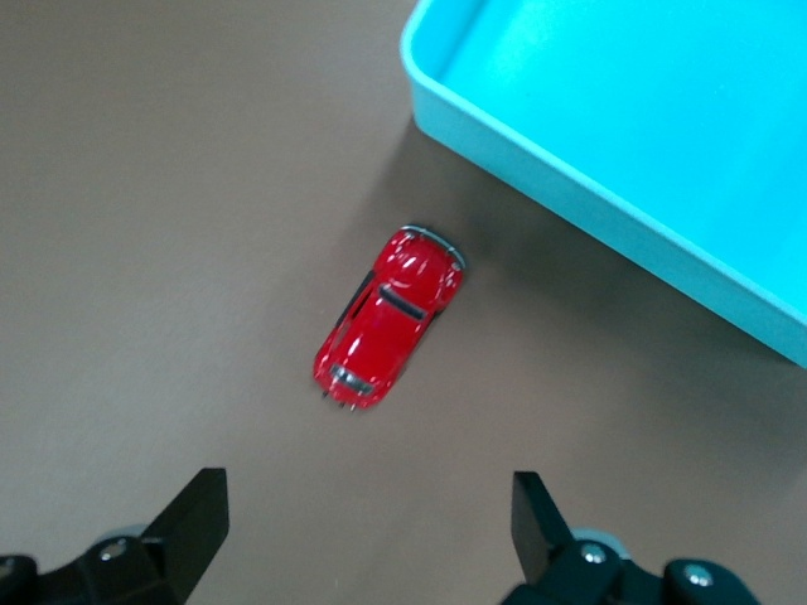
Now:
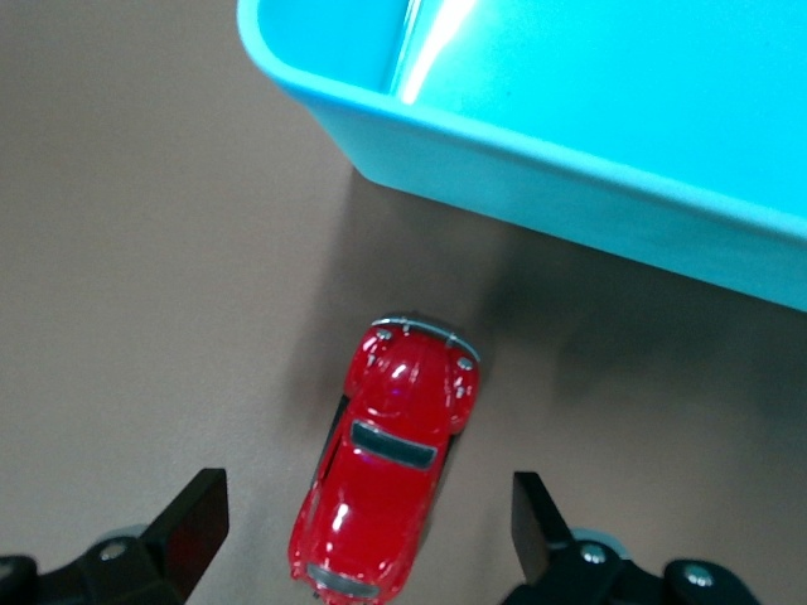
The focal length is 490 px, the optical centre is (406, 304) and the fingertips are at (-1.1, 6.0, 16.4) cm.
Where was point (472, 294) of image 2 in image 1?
[470, 223]
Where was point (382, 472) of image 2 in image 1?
[392, 316]
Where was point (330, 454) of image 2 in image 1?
[361, 301]
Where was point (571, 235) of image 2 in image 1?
[545, 201]
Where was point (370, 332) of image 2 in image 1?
[399, 232]
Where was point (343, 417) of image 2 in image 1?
[371, 282]
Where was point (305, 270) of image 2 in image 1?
[362, 181]
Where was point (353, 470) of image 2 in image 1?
[374, 313]
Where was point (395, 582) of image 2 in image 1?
[378, 392]
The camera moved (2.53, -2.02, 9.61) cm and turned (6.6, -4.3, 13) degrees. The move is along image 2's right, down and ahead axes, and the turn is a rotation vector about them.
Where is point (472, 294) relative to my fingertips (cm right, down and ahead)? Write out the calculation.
Same point in image 1: (470, 223)
Lens distortion: small
Without the rotation = (470, 223) rotated by (-6.6, 4.3, -13) degrees = (493, 263)
Shift in y = 263 − 294 = -31 px
Pixels from centre = 263 − 304 = -41 px
Depth = (focal length × move down − pixels from centre × move ahead) ÷ shift = (490 × (-2.02) − (-41) × 9.61) ÷ (-31) = (-989.8 − (-394.01)) ÷ (-31) = -595.79 ÷ (-31) = 19.2 cm
Right of the camera = (x − centre x) × depth ÷ focal length = (472 − 406) × 19.2 ÷ 490 = 2.6 cm
Down from the camera = (y − centre y) × depth ÷ focal length = (294 − 304) × 19.2 ÷ 490 = -0.4 cm
From the fingertips = (right, down, depth) − fingertips = (2.6, -0.4, 19.2) − (-1.1, 6.0, 16.4) = (3.7, -6.4, 2.8) cm
Is that point where the fingertips would close? no
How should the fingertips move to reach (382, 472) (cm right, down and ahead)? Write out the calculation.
Same point in image 1: (392, 316)
Lens distortion: small
Without the rotation = (392, 316) rotated by (-6.6, 4.3, -13) degrees = (438, 371)
Shift in y = 371 − 472 = -101 px
Pixels from centre = 371 − 304 = 67 px
Depth = (focal length × move down − pixels from centre × move ahead) ÷ shift = (490 × (-2.02) − 67 × 9.61) ÷ (-101) = (-989.8 − 643.87) ÷ (-101) = -1633.67 ÷ (-101) = 16.2 cm
Right of the camera = (x − centre x) × depth ÷ focal length = (382 − 406) × 16.2 ÷ 490 = -0.8 cm
Down from the camera = (y − centre y) × depth ÷ focal length = (472 − 304) × 16.2 ÷ 490 = 5.6 cm
From the fingertips = (right, down, depth) − fingertips = (-0.8, 5.6, 16.2) − (-1.1, 6.0, 16.4) = (0.3, -0.4, -0.2) cm
Is that point where the fingertips would close? yes
